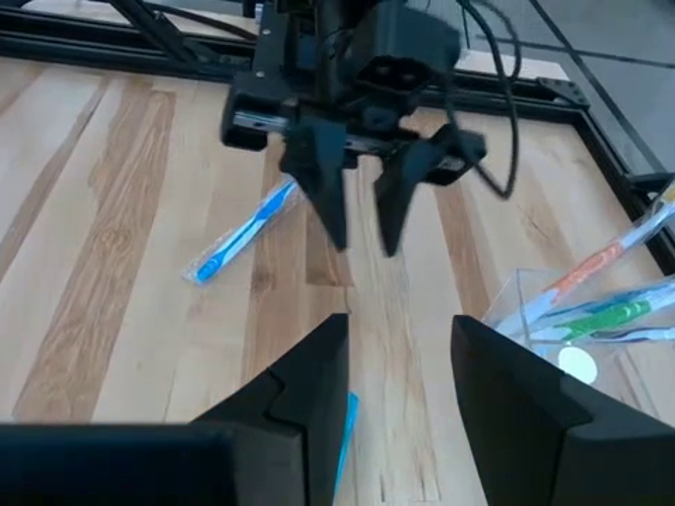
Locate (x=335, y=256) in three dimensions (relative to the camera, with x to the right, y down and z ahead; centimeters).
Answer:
(-0.1, 0.3, 39.9)

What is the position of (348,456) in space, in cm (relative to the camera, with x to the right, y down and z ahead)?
(0.7, 13.1, 29.4)

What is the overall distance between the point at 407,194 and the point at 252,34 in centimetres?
43.0

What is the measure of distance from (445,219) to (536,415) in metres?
0.40

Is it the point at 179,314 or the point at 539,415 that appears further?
the point at 179,314

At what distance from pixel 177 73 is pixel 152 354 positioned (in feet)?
1.17

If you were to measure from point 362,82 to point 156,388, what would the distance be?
23.9 centimetres

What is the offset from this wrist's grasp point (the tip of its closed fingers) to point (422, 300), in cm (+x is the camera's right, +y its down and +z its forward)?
(5.7, 2.1, 27.4)

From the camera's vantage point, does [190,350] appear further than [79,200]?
No

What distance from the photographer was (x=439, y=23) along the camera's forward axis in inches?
10.34

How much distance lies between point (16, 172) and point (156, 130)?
0.423ft

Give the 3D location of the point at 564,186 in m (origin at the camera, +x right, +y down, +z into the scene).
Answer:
(0.263, -0.077, 0.516)

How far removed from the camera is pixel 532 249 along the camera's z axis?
0.44 metres

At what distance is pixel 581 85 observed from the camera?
262.2cm

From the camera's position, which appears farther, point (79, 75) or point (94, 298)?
point (79, 75)

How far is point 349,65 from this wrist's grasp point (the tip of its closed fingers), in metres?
0.22

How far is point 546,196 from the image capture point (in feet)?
1.64

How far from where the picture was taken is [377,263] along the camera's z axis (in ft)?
1.32

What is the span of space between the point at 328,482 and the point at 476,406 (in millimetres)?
31

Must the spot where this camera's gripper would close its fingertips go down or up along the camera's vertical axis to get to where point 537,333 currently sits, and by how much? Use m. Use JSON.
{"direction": "down", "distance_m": 0.036}

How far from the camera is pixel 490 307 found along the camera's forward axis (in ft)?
1.27

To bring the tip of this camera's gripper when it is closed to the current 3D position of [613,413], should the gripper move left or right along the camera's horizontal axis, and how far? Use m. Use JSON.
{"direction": "right", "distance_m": 0.022}

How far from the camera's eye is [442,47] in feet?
0.87

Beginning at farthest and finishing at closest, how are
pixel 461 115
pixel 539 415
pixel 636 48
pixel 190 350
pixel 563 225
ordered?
pixel 636 48 → pixel 461 115 → pixel 563 225 → pixel 190 350 → pixel 539 415

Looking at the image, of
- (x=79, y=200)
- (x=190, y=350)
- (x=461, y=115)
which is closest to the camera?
(x=190, y=350)

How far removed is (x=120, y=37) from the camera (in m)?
0.54

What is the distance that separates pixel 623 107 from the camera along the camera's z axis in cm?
252.3
